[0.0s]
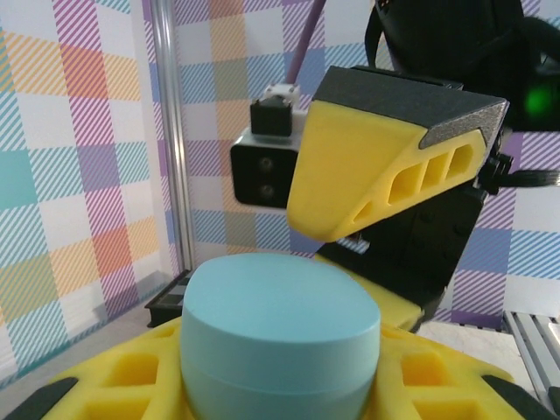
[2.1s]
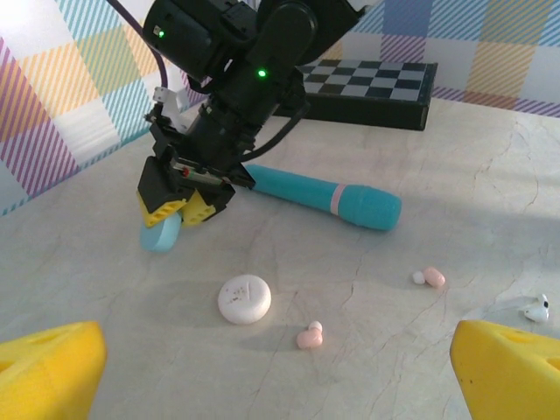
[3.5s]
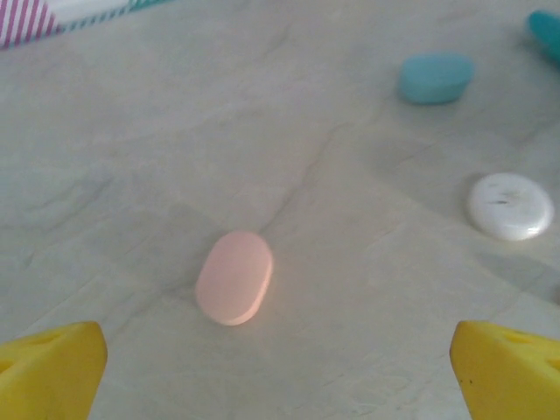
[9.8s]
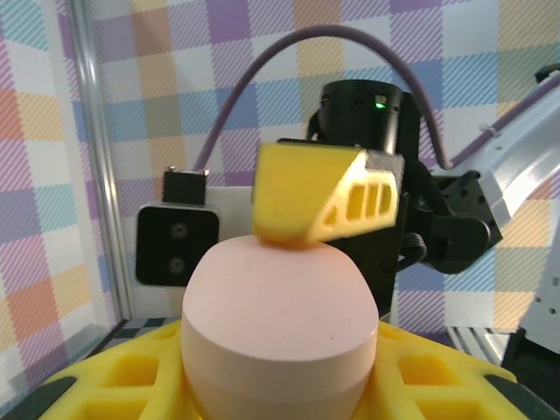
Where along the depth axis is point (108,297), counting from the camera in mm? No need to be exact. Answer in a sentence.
In camera coordinates, point (108,297) has a depth of 822 mm.
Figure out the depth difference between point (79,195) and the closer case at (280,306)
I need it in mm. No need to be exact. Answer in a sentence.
The distance from the camera to point (79,195) minus the distance to the case at (280,306) comes out to 686 mm.
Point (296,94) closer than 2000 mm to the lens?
Yes.
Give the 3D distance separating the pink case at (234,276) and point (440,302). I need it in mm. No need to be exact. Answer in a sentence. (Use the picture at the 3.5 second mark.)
The Euclidean distance from the pink case at (234,276) to point (440,302) measures 132 mm.
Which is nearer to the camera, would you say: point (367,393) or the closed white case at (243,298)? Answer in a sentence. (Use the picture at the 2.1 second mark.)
Of point (367,393) and the closed white case at (243,298), the lower depth value goes to point (367,393).
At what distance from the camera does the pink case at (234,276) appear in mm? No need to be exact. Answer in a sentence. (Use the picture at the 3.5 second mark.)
Measured from the camera, the pink case at (234,276) is 212 mm away.
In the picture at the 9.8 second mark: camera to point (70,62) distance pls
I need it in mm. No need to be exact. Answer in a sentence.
The range from the camera to point (70,62) is 735 mm.
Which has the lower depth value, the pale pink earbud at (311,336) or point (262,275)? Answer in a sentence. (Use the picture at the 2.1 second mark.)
Comparing how far the pale pink earbud at (311,336) and point (262,275) are from the camera, the nearer is the pale pink earbud at (311,336).
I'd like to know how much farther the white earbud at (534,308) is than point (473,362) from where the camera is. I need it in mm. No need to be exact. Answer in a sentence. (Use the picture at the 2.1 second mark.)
From the camera, the white earbud at (534,308) is more distant than point (473,362) by 205 mm.
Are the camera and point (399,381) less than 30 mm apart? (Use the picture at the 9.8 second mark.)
No.
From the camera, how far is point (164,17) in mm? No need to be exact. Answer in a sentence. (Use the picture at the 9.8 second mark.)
Point (164,17) sits 715 mm from the camera.
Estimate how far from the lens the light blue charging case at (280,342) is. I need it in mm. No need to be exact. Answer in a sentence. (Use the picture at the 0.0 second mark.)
The estimated depth of the light blue charging case at (280,342) from the camera is 52 mm.
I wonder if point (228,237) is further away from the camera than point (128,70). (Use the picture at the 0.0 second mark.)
Yes.
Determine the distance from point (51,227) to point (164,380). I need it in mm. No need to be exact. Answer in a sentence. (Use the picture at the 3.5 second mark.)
The vector from point (51,227) to point (164,380) has a length of 154 mm.
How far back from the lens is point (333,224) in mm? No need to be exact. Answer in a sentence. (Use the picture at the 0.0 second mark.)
In camera coordinates, point (333,224) has a depth of 89 mm.
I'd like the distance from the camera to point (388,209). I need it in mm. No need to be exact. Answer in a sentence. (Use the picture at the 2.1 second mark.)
From the lens, point (388,209) is about 363 mm away.
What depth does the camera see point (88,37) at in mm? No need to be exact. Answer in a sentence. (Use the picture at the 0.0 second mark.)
The camera sees point (88,37) at a depth of 638 mm.
